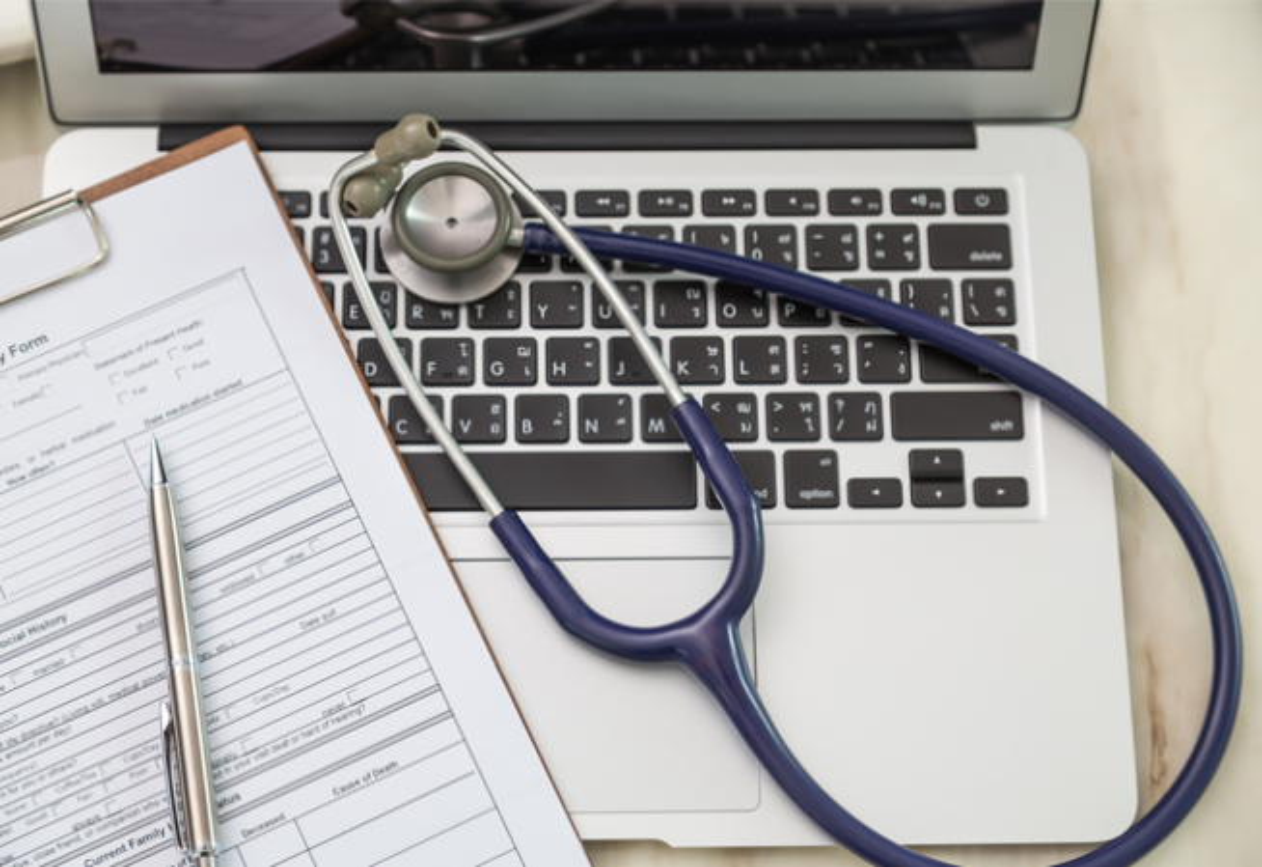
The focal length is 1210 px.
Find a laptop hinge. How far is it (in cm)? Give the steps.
Position in the image: (633, 134)
Endpoints: (159, 134), (975, 134)
Span in pixels = 975 - 159 = 816 px
Actual span ≈ 26.2 cm
Distance from the camera = focal length * actual span / span in pixels = 1210 * 26.2 / 816 = 38.9 cm
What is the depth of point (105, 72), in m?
0.373
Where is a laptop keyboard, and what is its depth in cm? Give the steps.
Position in the image: (722, 352)
Endpoints: (357, 358), (1017, 346)
Span in pixels = sqrt((1017 - 357)^2 + (358 - 346)^2) = 660 px
Actual span ≈ 20.2 cm
Distance from the camera = focal length * actual span / span in pixels = 1210 * 20.2 / 660 = 37.0 cm
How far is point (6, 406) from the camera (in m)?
0.358
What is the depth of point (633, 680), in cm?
34.6
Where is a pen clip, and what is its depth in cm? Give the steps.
Position in the image: (172, 773)
Endpoints: (164, 701), (180, 850)
Span in pixels = sqrt((180 - 164)^2 + (850 - 701)^2) = 150 px
Actual span ≈ 4.1 cm
Distance from the camera = focal length * actual span / span in pixels = 1210 * 4.1 / 150 = 33.1 cm
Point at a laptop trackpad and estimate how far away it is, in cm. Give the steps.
Position in the image: (610, 696)
Endpoints: (510, 564), (714, 808)
Span in pixels = sqrt((714 - 510)^2 + (808 - 564)^2) = 318 px
Actual span ≈ 9.0 cm
Distance from the camera = focal length * actual span / span in pixels = 1210 * 9.0 / 318 = 34.2 cm
